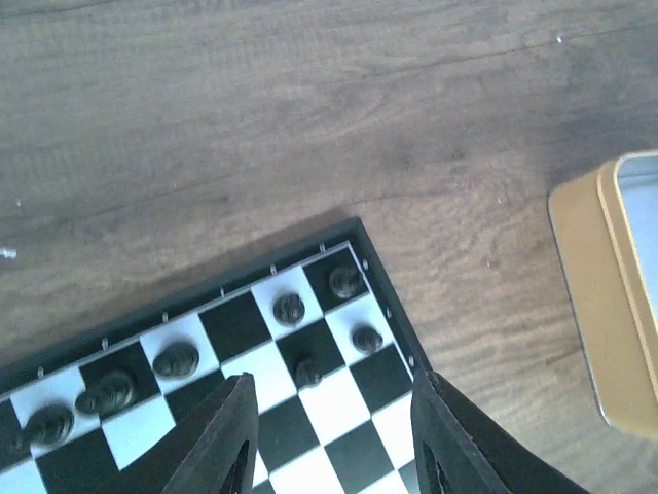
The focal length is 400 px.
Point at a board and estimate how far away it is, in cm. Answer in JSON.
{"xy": [334, 431], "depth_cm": 22.3}
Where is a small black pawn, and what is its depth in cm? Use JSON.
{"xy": [177, 362], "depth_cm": 20.8}
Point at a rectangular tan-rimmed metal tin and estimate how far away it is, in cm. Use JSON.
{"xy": [607, 241], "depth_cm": 24.6}
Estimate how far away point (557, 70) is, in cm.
32.6
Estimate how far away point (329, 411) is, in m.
0.22
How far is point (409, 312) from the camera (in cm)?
26.2
